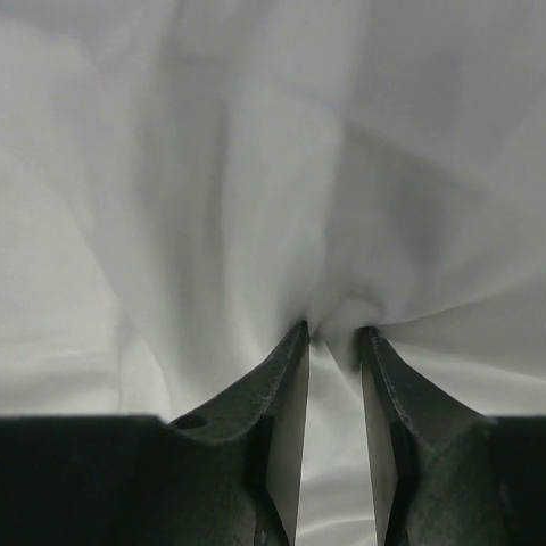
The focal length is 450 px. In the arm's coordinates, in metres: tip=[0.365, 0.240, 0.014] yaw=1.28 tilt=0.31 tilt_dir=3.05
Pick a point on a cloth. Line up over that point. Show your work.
Cloth: pixel (466, 176)
Where the gripper would land: (333, 333)
Error right in the image ~ 0.036 m
Error up in the image ~ 0.056 m
Image right, in the arm's axes = (cos(yaw), sin(yaw)) = (cos(1.28), sin(1.28)) = (0.287, 0.958)
Image up, in the arm's axes = (-sin(yaw), cos(yaw)) = (-0.958, 0.287)
Move = error right * image right + error up * image up = 0.036 * (0.287, 0.958) + 0.056 * (-0.958, 0.287) = (-0.043, 0.051) m
New position = tip + move = (0.365, 0.240) + (-0.043, 0.051) = (0.322, 0.291) m
Length of the move = sqrt((-0.043)**2 + 0.051**2) = 0.067 m
Lined up to begin with (within 0.02 m)? 0.067 >= 0.02, so no
